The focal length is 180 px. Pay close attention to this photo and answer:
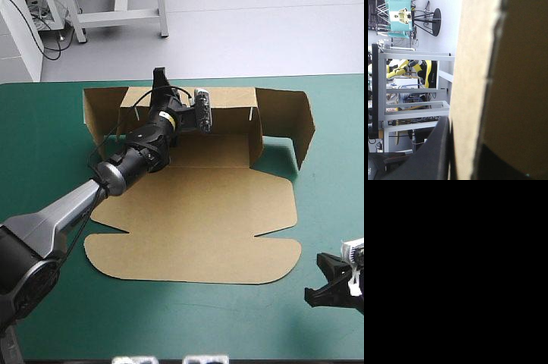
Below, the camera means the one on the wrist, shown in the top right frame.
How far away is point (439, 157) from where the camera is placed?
0.074 m

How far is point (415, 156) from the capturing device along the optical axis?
2.92 inches

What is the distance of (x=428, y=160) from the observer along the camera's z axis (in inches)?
2.80

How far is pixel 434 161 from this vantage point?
0.231 ft

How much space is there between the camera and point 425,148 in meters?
0.080

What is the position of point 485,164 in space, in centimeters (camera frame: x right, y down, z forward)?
(1.0, 2.7, 6.9)

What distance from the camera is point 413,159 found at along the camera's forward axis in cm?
7.2

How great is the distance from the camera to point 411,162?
6.9 centimetres

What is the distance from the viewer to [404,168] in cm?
6.5

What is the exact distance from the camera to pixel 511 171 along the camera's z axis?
0.210 ft
